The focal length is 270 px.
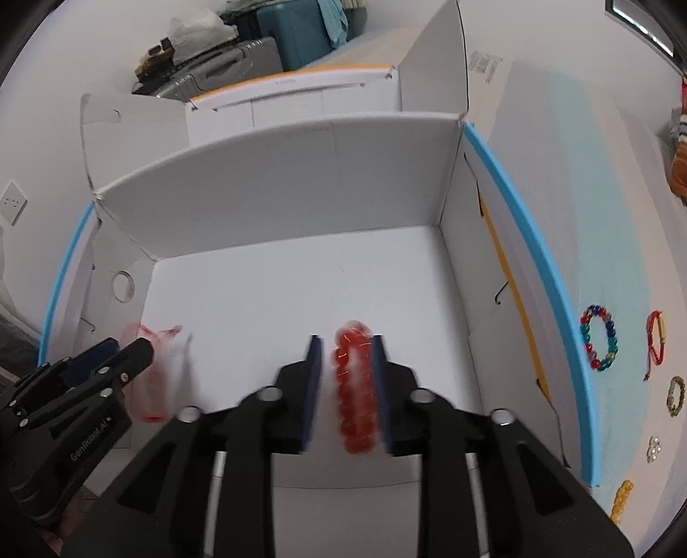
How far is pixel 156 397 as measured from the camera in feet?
0.62

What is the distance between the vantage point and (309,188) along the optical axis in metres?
0.20

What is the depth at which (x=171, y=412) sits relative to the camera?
0.18 m

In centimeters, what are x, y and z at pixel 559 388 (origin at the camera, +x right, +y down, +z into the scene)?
(9.2, 4.7, 7.9)

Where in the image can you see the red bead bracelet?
(355, 387)

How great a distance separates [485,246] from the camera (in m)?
0.15

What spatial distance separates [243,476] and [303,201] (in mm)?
202

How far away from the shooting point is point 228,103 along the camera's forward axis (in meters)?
0.32

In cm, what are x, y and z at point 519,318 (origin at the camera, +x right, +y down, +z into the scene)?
(9.2, 2.1, 11.7)

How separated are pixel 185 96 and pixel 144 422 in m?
0.64

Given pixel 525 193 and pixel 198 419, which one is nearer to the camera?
pixel 198 419

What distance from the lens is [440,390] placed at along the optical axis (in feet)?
0.57

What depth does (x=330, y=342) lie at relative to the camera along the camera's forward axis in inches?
7.99

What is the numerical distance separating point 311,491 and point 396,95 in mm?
473

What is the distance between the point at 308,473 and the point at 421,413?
14.1cm

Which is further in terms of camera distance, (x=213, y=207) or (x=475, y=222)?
(x=213, y=207)

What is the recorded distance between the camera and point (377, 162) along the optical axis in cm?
18.4
